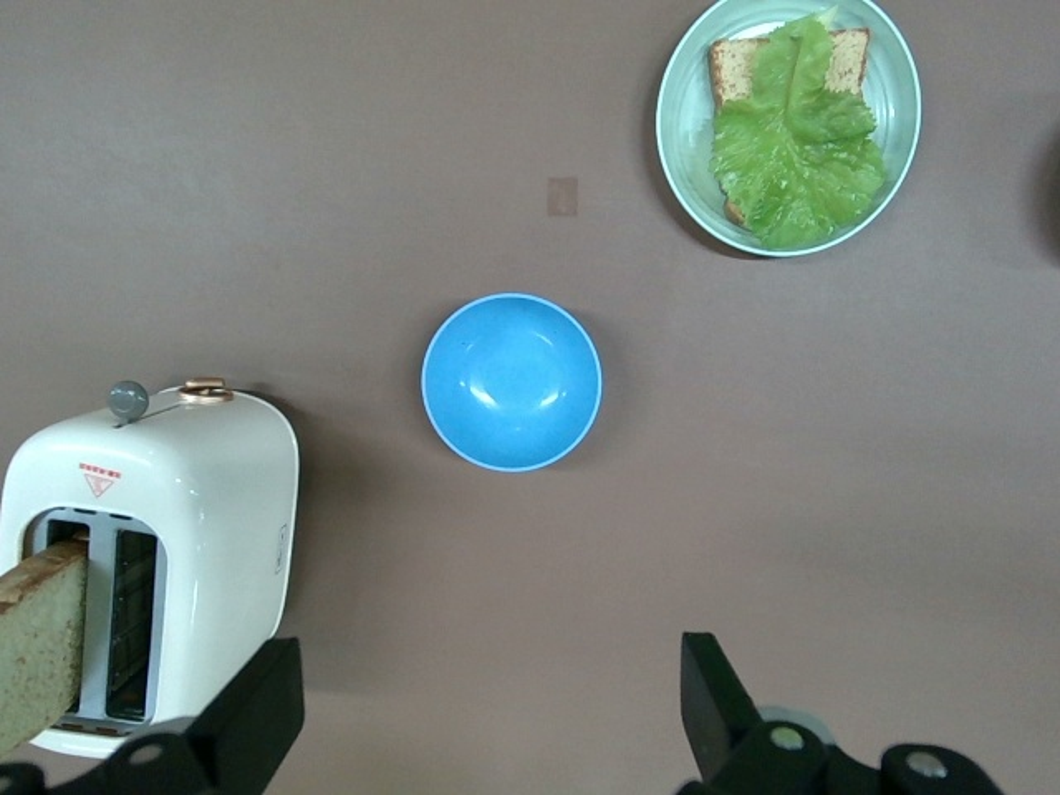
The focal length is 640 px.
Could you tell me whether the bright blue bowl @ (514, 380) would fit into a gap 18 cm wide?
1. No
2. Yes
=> 2. Yes
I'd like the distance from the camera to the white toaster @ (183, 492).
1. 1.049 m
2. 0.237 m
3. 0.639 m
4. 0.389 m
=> 4. 0.389 m
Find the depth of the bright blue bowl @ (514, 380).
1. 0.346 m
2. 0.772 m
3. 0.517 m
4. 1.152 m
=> 3. 0.517 m
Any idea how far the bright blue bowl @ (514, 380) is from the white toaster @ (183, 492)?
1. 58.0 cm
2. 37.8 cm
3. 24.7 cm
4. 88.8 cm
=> 3. 24.7 cm
